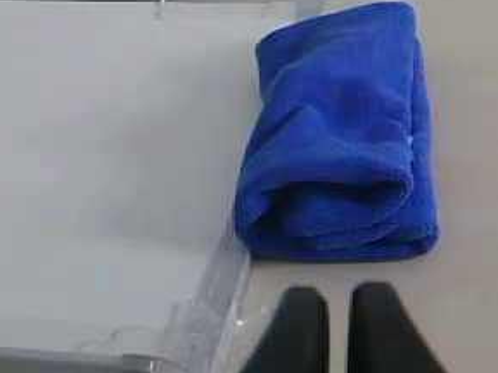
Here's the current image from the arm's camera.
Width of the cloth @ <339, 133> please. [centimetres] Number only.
8.5
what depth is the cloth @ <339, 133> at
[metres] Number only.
0.374
